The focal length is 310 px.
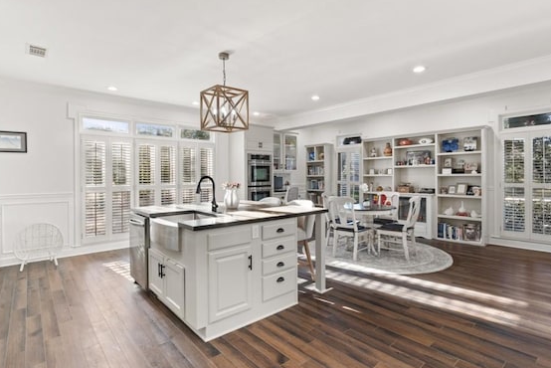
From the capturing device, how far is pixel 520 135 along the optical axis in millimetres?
5093

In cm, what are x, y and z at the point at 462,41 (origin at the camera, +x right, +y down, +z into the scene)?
(203, -155, 325)

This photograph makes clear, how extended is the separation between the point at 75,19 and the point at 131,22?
49 cm

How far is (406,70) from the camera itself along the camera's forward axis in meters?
4.13

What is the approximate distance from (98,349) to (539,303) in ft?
12.9

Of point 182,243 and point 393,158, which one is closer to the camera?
point 182,243

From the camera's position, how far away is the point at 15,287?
11.9 ft

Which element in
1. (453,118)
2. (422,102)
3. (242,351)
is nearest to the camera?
(242,351)

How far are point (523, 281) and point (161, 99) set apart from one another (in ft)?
19.9

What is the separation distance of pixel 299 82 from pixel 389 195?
283cm

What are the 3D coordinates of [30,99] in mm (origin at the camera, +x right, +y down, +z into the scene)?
(-3730, -1286, 4692)

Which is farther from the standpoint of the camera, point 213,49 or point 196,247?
point 213,49

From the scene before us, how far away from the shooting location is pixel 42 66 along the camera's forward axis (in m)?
3.95

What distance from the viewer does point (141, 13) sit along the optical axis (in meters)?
2.67

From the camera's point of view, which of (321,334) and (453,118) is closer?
(321,334)

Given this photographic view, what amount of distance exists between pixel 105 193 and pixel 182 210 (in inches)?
103

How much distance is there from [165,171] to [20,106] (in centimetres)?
236

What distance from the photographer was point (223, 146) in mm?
6837

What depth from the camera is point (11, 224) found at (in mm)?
4617

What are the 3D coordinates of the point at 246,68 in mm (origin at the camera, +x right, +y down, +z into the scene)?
(-390, -1551, 4060)

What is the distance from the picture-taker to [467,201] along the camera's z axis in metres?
5.89

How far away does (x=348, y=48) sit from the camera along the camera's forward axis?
3.44 m

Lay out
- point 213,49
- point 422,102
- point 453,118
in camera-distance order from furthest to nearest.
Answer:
point 453,118 → point 422,102 → point 213,49
